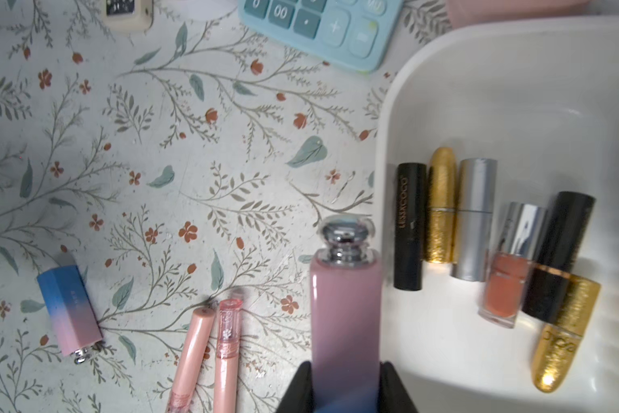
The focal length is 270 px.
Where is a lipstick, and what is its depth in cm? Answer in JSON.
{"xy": [346, 305], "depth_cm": 7.4}
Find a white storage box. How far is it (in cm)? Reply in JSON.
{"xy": [603, 111], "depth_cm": 17.0}
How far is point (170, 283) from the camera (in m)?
0.234
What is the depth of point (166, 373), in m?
0.236
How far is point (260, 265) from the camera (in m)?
0.223
